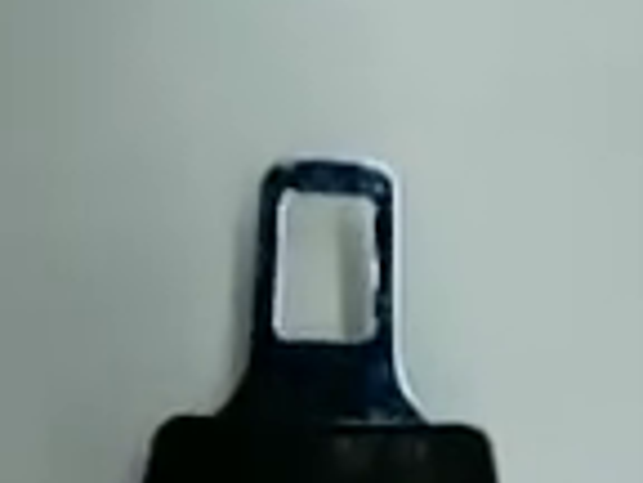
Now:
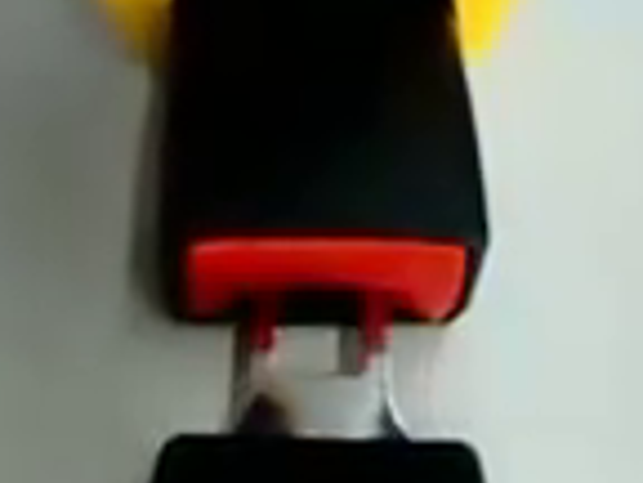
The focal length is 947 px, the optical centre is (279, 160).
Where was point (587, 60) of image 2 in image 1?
out of view
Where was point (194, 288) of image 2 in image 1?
out of view
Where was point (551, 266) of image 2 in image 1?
out of view
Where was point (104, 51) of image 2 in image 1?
out of view
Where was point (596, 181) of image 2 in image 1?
out of view
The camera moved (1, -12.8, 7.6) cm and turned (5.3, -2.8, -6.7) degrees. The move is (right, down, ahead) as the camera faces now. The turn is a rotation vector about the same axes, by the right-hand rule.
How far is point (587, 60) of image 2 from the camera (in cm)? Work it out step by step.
Same point in image 1: out of view, so can't triangulate
Estimated depth ≈ 18.7 cm
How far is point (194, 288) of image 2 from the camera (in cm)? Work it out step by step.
Same point in image 1: out of view, so can't triangulate
Estimated depth ≈ 14.4 cm
